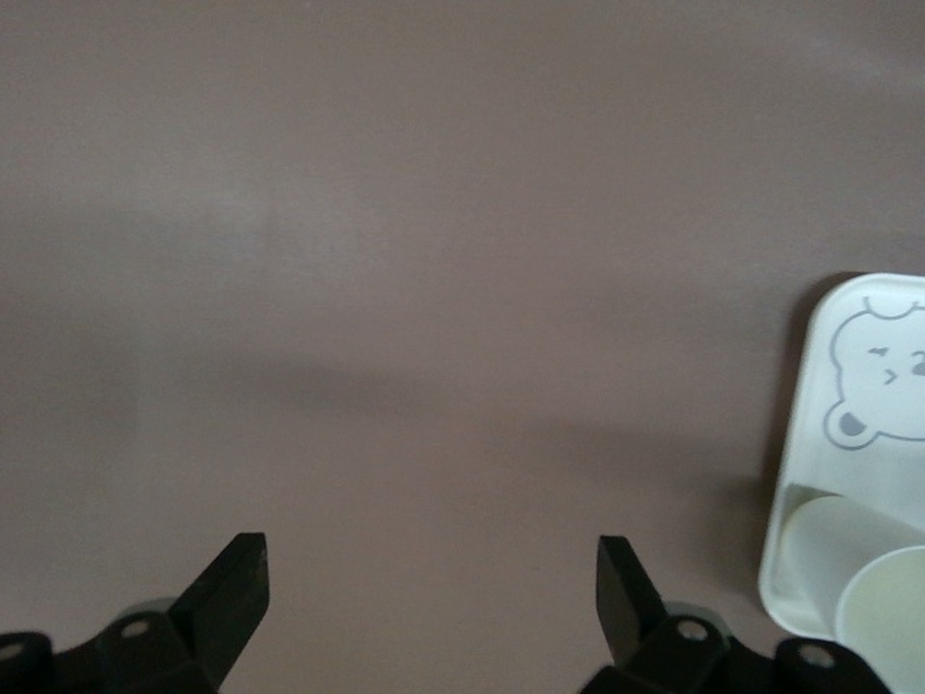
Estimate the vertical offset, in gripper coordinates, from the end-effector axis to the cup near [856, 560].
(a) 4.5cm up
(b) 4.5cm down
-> b
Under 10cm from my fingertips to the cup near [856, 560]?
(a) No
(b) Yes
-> a
